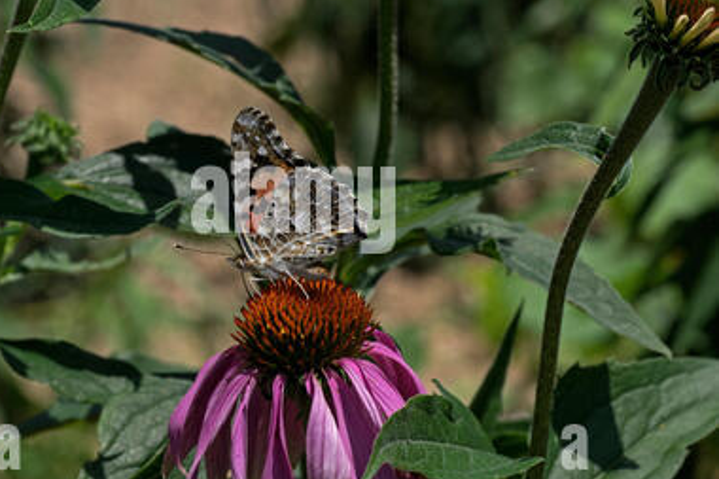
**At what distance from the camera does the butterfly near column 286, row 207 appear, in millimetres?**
387

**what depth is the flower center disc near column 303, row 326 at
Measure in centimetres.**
36.4

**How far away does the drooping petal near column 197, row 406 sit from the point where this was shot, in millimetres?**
368

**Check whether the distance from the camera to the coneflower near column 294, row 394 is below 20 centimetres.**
No.

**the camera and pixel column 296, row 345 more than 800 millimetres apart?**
No.

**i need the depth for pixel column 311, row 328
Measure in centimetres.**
36.3

